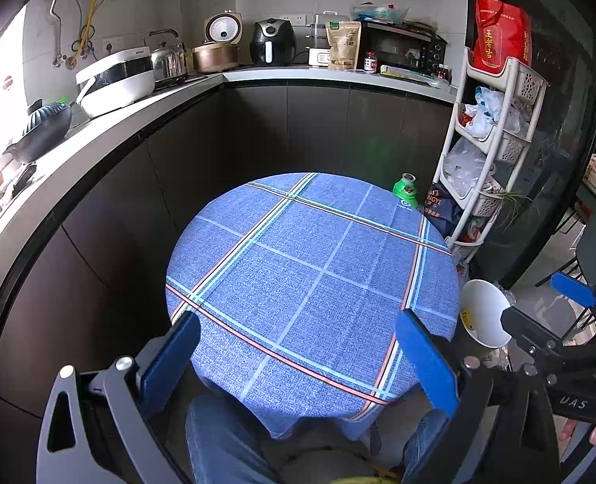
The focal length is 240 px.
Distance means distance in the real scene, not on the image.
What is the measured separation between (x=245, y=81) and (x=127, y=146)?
0.782 meters

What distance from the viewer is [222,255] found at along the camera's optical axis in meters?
0.433

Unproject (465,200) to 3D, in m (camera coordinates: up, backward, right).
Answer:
(0.180, -0.849, 0.720)

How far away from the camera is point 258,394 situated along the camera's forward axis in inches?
10.41

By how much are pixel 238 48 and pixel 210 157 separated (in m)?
0.730

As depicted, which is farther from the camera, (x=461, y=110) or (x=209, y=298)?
(x=461, y=110)

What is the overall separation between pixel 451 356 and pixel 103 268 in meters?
0.578

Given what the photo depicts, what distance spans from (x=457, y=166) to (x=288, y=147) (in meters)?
0.866

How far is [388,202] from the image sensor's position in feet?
1.815

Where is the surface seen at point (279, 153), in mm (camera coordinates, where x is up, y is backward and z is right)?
(477, -1235, -98)

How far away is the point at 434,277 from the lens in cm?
39.6

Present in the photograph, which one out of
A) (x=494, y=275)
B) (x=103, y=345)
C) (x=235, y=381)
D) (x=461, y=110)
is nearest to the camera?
(x=235, y=381)

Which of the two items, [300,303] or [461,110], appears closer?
[300,303]

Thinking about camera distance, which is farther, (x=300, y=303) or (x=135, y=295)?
(x=135, y=295)

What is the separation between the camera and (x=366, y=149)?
1200 millimetres

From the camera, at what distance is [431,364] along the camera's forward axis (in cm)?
7.5

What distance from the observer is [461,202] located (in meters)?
0.881

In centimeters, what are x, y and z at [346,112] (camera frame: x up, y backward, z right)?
(64.6, -106.4, 23.9)

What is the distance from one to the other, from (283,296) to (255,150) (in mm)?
1046

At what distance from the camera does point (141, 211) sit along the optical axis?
1.757ft

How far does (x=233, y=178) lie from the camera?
1.296 metres

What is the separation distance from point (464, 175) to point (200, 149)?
1143mm

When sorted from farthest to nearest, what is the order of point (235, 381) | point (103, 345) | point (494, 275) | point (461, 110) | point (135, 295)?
point (494, 275) > point (461, 110) > point (135, 295) > point (103, 345) > point (235, 381)
